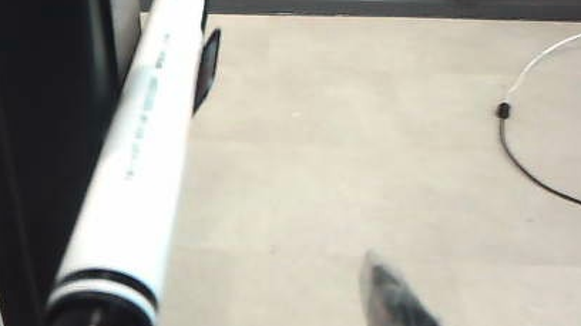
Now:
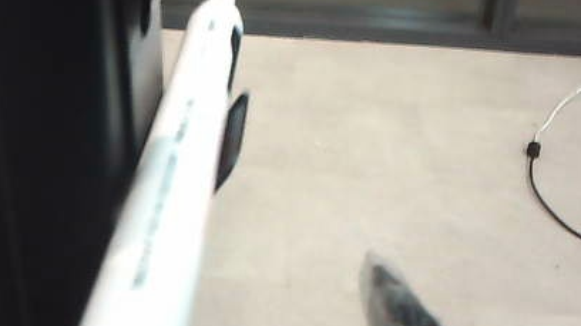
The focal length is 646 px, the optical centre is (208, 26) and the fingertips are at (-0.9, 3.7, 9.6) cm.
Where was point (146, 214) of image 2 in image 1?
[133, 125]
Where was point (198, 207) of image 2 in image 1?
[184, 123]
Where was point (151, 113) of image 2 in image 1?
[132, 49]
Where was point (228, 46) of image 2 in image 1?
out of view
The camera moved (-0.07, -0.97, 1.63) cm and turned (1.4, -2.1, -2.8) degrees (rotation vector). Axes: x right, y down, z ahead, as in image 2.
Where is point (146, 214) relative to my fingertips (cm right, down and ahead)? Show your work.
Match in image 1: (133, 125)
Lens distortion: small
Corrected for the turn = (133, 125) rotated by (-1.4, 2.1, 2.8) degrees = (152, 138)
Parallax in y = 138 - 214 = -76 px
Pixels from centre = 138 - 26 = 112 px
Depth = (focal length · move down - pixels from centre · move ahead) / parallax = (646 · (-0.97) - 112 · 1.63) / (-76) = (-626.62 - 182.56) / (-76) = -809.18 / (-76) = 10.6 cm
Right of the camera = (x - centre x) · depth / focal length = (146 - 208) · 10.6 / 646 = -1.0 cm
Down from the camera = (y - centre y) · depth / focal length = (214 - 26) · 10.6 / 646 = 3.1 cm
Offset = (right, down, depth) - fingertips = (-1.0, 3.1, 10.6) - (-0.9, 3.7, 9.6) = (-0.1, -0.6, 1.0) cm
Between the fingers? maybe
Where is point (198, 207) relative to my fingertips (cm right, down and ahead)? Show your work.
Match in image 1: (184, 123)
Lens distortion: small
Corrected for the turn = (184, 123) rotated by (-1.4, 2.1, 2.8) degrees = (203, 138)
Parallax in y = 138 - 207 = -69 px
Pixels from centre = 138 - 26 = 112 px
Depth = (focal length · move down - pixels from centre · move ahead) / parallax = (646 · (-0.97) - 112 · 1.63) / (-69) = (-626.62 - 182.56) / (-69) = -809.18 / (-69) = 11.7 cm
Right of the camera = (x - centre x) · depth / focal length = (198 - 208) · 11.7 / 646 = -0.2 cm
Down from the camera = (y - centre y) · depth / focal length = (207 - 26) · 11.7 / 646 = 3.3 cm
Offset = (right, down, depth) - fingertips = (-0.2, 3.3, 11.7) - (-0.9, 3.7, 9.6) = (0.7, -0.4, 2.1) cm
Between the fingers? no
